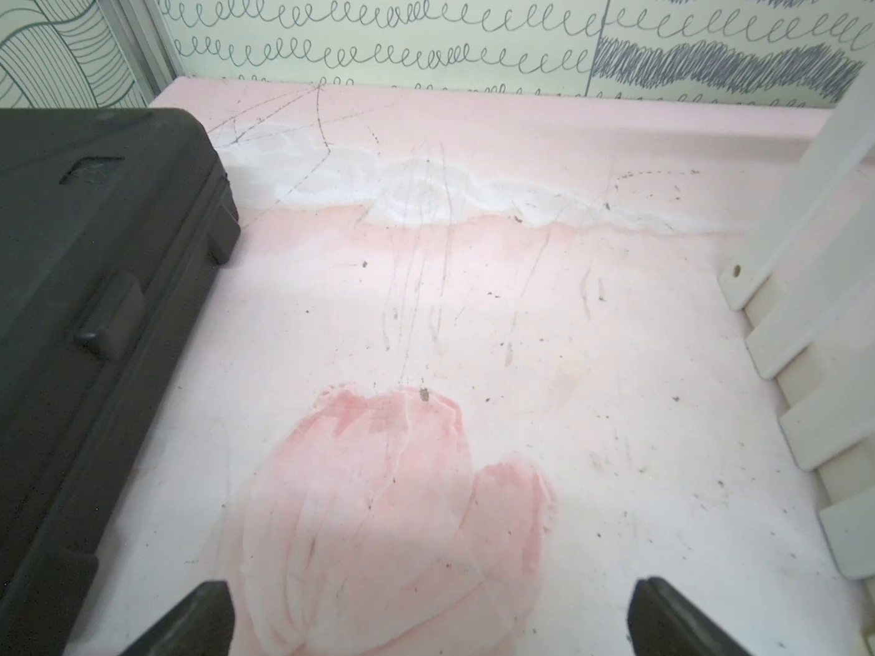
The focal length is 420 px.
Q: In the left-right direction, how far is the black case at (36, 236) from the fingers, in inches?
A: 5.4 in left
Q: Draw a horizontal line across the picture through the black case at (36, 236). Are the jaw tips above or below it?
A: Below
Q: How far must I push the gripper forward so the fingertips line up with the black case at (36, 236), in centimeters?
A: Approx. 8.7 cm
